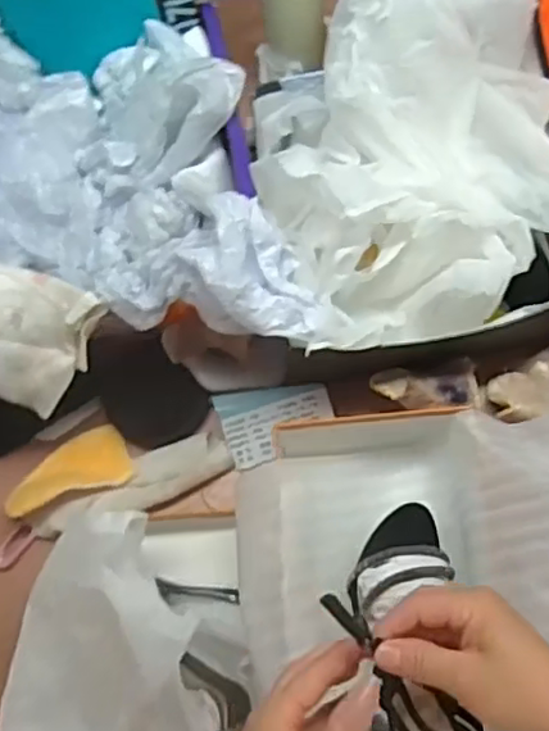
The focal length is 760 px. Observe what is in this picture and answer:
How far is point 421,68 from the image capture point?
2.175 ft

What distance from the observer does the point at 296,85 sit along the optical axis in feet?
2.529

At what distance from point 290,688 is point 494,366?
390 millimetres

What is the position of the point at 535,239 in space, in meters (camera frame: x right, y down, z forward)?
(0.241, -0.118, 0.663)

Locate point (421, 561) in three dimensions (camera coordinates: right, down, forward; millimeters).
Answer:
(121, 153, 614)

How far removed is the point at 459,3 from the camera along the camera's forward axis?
26.74 inches

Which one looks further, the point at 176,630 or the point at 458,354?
the point at 458,354

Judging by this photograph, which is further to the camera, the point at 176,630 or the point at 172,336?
the point at 172,336

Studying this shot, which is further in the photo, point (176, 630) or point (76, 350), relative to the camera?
point (76, 350)

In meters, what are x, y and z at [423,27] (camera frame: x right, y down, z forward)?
(0.136, -0.309, 0.649)

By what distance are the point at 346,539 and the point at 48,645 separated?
9.24 inches

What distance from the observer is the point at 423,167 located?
68.4cm

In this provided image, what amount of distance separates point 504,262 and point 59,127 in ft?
1.331

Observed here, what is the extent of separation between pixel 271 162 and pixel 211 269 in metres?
0.140

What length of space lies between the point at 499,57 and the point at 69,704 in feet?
2.123

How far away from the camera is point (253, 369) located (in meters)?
0.719

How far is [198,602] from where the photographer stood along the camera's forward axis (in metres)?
0.659

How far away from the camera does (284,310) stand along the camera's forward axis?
595 millimetres

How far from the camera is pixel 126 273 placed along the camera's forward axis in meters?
0.620

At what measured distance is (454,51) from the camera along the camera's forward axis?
65.9 cm

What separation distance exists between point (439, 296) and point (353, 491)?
184 millimetres
